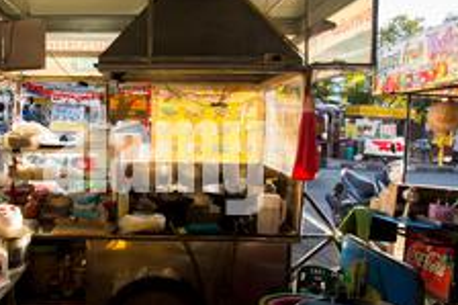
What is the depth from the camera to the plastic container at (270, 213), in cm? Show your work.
Opposite edges: (272, 192), (268, 234)
Real size parallel to the image plane ≈ 36.5 cm
Apparent size = √((272 - 268)² + (234 - 192)²) = 42 px
Focal length ≈ 540 px
Distance = focal length · real size / apparent size = 540 · 36.5 / 42 = 469.3 cm
